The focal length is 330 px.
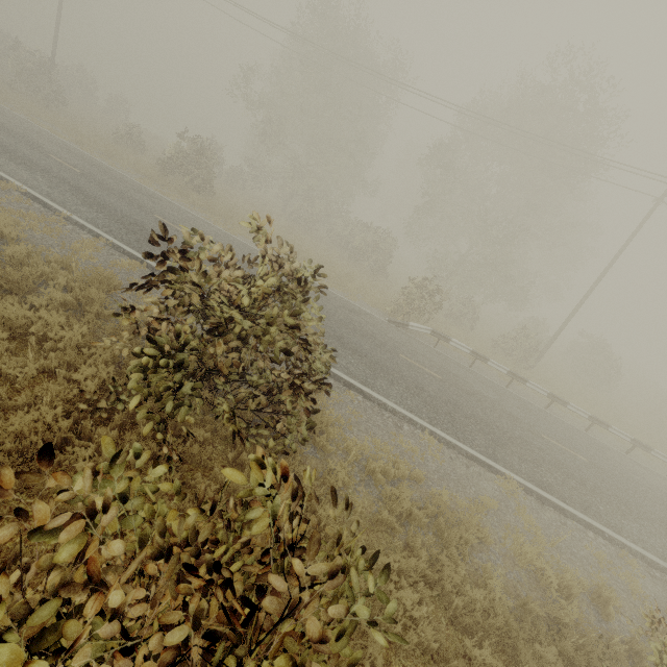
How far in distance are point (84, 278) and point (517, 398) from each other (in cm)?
1614

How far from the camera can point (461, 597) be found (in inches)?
201

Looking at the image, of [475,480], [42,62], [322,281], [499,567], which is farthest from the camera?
[42,62]

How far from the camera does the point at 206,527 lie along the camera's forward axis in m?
1.90

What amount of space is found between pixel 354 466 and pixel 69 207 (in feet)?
40.4

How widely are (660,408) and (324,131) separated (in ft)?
112

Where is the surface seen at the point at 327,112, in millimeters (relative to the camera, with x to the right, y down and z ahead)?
(-429, -16560, 24938)

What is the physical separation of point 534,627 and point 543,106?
27.7 m

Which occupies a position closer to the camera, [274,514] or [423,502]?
[274,514]

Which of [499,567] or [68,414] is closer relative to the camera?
[68,414]

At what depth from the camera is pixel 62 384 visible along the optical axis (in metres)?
5.34

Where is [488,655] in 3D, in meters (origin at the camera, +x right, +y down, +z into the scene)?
(2.00, 4.15, 4.30)

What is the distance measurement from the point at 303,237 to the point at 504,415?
60.2 ft

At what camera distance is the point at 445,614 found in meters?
5.21

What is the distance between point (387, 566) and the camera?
2.01 m

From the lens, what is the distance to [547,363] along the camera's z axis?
24312mm

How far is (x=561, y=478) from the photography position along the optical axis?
9.95m

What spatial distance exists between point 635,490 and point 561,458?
3148 mm

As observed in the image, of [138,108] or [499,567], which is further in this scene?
[138,108]

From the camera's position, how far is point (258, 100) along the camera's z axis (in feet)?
85.1

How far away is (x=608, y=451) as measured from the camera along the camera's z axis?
14008mm

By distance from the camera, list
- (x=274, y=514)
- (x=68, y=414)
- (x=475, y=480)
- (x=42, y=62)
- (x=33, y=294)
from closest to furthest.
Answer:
(x=274, y=514)
(x=68, y=414)
(x=33, y=294)
(x=475, y=480)
(x=42, y=62)
